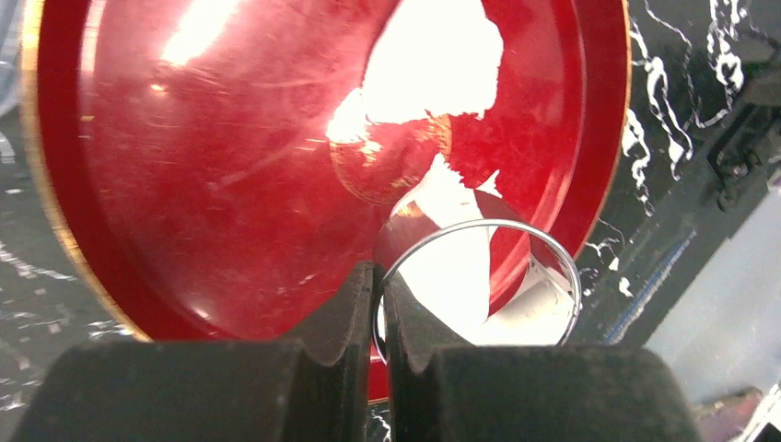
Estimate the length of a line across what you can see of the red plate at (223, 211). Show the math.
True size ≈ 30.1 cm
Edge pixels: (34, 169), (612, 169)
Size in the image = 612 - 34 = 578 px
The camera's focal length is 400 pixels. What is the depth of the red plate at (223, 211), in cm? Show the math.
Distance from the camera = focal length * true size / size in the image = 400 * 30.1 / 578 = 20.8 cm
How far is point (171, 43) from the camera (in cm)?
16.2
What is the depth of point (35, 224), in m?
0.17
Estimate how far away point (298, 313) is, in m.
0.23
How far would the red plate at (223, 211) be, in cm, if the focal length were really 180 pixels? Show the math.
Distance from the camera = focal length * true size / size in the image = 180 * 30.1 / 578 = 9.4 cm
